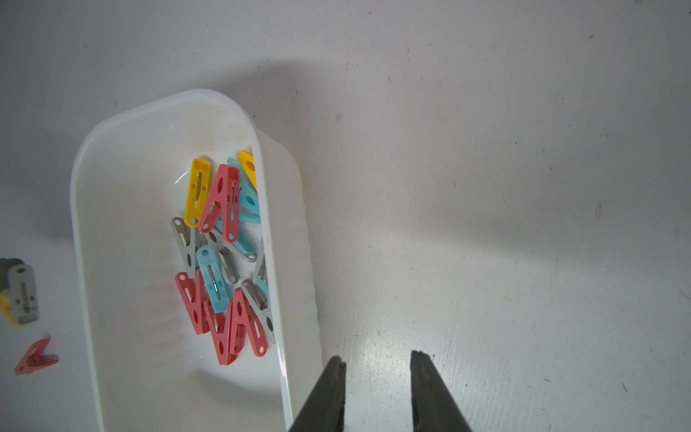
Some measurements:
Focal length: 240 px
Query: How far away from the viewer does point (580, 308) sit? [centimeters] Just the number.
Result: 15
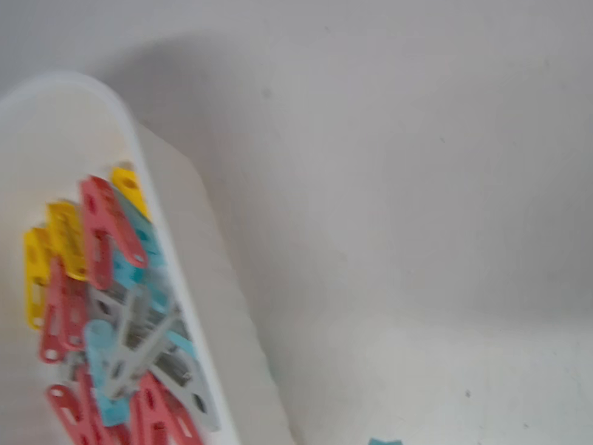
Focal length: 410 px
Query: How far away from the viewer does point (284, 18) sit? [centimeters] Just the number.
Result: 23
